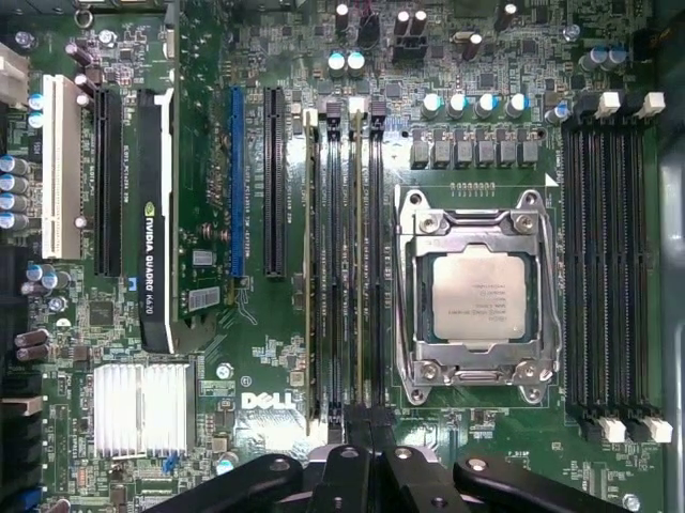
In three-dimensional space, how far apart are the point at (x=445, y=329) and the point at (x=130, y=149)? -> 0.176 m.
In this picture, how far from the camera is the point at (x=335, y=337)? -> 0.202 m.
How far off is the point at (x=532, y=289) from whoever took this picture? -> 0.202 m.
how far away is the point at (x=503, y=237) from the camera in this shot -> 0.198 m.
